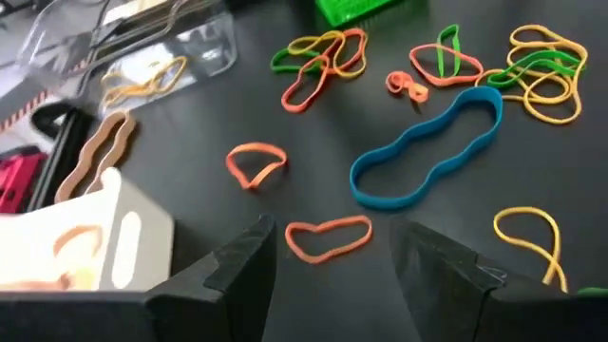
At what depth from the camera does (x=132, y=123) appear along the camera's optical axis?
41.3 centimetres

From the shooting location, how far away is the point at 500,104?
0.257 metres

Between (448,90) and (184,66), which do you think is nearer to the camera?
(448,90)

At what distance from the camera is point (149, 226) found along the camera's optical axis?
0.896 ft

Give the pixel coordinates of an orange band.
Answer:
[327, 237]

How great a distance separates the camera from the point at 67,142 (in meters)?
0.424

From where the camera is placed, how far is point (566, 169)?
228 mm

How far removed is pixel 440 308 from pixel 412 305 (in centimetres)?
1.7

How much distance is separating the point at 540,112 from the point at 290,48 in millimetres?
277

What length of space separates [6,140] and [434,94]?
290.3 centimetres

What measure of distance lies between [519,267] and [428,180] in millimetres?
84

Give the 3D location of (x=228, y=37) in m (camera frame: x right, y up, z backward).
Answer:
(-0.113, 0.197, -0.443)

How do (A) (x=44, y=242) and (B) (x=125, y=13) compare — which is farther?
(B) (x=125, y=13)

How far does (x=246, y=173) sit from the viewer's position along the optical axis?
320 mm

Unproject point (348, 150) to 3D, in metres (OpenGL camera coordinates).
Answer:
(0.040, 0.022, -0.295)

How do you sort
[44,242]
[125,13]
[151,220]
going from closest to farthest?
[151,220] < [44,242] < [125,13]

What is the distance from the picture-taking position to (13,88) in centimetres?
251.3

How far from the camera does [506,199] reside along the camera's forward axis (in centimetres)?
23.1
